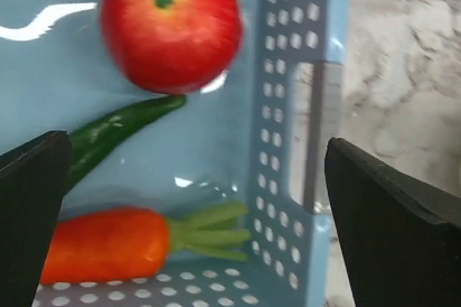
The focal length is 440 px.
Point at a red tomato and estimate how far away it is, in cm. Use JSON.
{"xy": [171, 21], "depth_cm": 20.4}
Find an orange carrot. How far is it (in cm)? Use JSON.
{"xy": [103, 244], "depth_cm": 24.1}
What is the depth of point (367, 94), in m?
0.328
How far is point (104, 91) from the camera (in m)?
0.269
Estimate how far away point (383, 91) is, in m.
0.332
